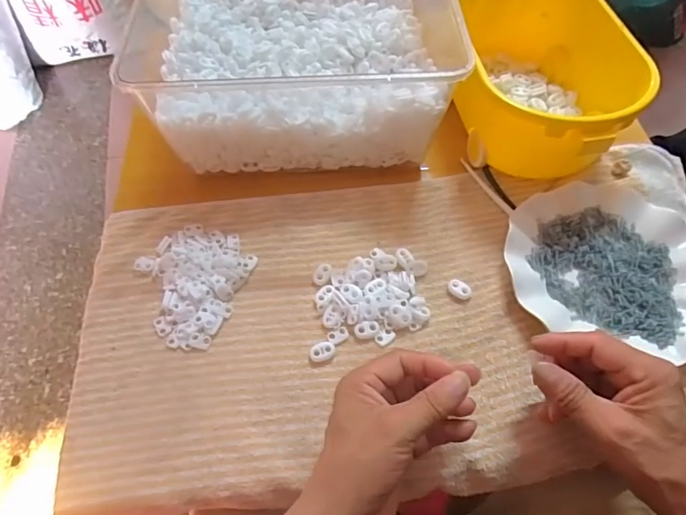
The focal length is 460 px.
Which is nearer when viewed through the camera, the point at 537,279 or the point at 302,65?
the point at 537,279

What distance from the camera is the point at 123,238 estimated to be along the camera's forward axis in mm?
458

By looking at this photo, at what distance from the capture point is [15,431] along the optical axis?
0.84 metres

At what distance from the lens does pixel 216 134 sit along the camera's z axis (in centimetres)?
43.4

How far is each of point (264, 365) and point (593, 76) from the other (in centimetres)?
46.2

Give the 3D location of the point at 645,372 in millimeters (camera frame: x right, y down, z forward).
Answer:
(196, 74, 296)

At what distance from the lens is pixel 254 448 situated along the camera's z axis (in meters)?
0.36

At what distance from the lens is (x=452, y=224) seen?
46.2 centimetres

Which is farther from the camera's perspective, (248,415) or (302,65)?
(302,65)

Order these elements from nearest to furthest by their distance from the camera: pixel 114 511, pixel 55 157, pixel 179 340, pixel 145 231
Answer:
pixel 114 511 < pixel 179 340 < pixel 145 231 < pixel 55 157

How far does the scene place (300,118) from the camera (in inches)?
16.66

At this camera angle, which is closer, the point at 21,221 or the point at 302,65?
the point at 302,65

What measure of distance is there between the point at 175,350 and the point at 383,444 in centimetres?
21.6

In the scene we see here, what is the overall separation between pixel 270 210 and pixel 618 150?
1.274 ft

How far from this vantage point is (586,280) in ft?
1.39

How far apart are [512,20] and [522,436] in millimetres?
475

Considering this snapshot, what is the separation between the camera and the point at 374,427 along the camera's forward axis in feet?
0.91

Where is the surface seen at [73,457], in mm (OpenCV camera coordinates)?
(-211, 156, 356)

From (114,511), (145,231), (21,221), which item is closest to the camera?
(114,511)

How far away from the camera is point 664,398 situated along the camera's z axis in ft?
0.95

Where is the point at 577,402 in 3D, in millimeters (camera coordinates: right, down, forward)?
(157, 97, 305)

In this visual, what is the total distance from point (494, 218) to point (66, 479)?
0.44 meters

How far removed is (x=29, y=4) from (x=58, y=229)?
672 millimetres
